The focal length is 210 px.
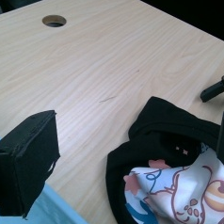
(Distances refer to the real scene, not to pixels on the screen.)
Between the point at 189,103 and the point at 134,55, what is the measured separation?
0.144 m

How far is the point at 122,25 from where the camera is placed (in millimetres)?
468

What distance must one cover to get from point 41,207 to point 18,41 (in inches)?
11.98

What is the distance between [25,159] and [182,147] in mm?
190

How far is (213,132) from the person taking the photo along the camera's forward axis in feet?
0.620

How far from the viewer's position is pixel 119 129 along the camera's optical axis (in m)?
0.291

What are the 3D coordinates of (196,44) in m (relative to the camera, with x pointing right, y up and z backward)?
(0.191, 0.153, -0.455)

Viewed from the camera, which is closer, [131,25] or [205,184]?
[205,184]

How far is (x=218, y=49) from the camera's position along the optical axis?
0.455m

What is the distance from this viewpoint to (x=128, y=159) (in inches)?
8.67

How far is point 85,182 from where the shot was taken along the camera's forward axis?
240 mm

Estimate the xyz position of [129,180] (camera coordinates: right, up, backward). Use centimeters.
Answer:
(1.8, -7.0, -20.9)

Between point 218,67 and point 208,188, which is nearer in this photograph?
point 208,188

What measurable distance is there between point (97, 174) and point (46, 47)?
0.851 ft

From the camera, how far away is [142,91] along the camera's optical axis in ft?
1.124

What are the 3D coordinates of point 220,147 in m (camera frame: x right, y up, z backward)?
(0.051, -0.016, -0.093)

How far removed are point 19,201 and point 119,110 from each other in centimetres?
25.0

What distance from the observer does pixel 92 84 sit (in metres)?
0.338

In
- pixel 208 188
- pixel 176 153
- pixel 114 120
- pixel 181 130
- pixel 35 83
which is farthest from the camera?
pixel 35 83

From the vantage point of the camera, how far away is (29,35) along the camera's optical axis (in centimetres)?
40.1

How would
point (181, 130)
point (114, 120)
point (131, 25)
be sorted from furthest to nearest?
point (131, 25), point (114, 120), point (181, 130)

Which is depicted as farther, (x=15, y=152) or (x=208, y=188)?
(x=208, y=188)

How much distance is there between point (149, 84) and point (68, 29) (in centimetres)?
21.2
